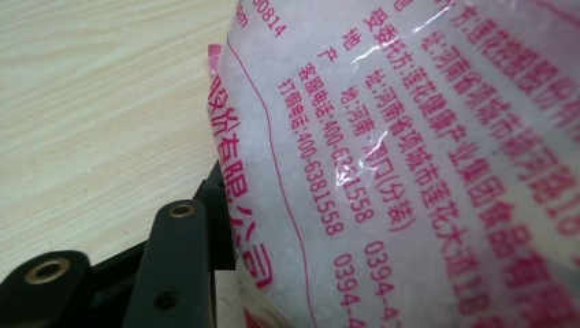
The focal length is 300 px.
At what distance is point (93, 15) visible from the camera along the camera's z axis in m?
0.175

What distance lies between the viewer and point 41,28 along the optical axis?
16.9 cm

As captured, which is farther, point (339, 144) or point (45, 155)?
point (45, 155)

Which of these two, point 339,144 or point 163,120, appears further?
point 163,120

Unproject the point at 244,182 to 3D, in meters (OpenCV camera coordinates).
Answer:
(-0.012, 0.005, 0.078)

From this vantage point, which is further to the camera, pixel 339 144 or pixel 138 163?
pixel 138 163

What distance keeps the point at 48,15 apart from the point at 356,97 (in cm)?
20.5

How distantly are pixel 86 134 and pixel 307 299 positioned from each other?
0.123 m

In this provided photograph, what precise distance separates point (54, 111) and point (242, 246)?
0.124m

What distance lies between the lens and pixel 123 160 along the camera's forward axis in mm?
124

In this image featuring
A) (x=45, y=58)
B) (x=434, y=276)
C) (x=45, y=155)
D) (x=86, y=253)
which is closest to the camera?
(x=434, y=276)

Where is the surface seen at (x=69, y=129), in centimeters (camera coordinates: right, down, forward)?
(-9.9, -1.6, 13.2)

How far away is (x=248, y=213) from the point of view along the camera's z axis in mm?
77

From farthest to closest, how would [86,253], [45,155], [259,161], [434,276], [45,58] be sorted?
[45,58], [45,155], [86,253], [259,161], [434,276]

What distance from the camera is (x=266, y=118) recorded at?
3.04 inches

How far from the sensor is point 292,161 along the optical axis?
0.072 m

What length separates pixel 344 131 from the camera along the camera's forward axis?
0.067m

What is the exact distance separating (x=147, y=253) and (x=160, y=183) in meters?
0.060

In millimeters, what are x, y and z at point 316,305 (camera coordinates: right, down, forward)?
(6, 30, 63)

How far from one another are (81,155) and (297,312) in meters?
0.115

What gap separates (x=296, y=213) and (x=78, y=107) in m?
0.128

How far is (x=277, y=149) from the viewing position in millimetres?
74

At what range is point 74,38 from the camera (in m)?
0.164
